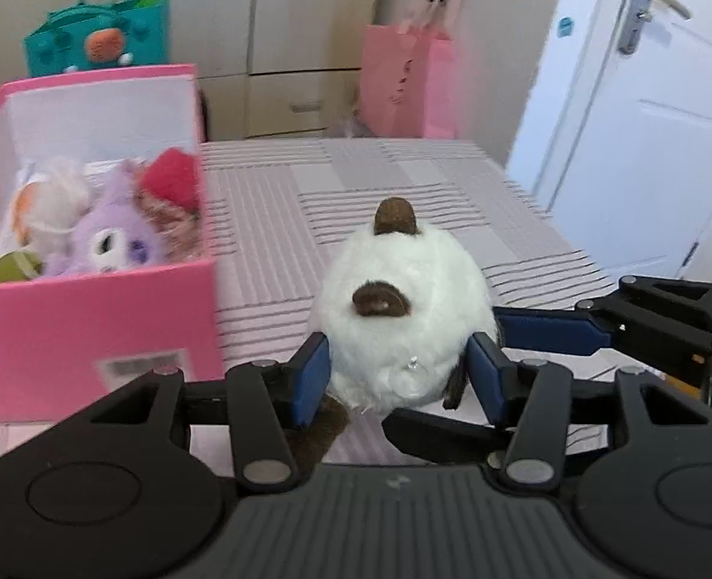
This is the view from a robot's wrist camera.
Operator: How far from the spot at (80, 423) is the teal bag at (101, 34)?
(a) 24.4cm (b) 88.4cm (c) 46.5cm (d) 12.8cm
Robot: b
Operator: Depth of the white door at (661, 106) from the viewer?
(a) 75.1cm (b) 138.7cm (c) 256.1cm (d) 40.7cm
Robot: a
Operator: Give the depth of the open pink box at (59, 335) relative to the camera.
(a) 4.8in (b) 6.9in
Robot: b
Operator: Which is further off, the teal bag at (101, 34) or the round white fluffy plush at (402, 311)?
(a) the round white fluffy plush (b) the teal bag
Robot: b
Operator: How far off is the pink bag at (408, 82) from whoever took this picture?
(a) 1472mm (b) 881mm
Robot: b
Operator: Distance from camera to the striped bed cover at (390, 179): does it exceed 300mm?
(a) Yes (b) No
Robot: a
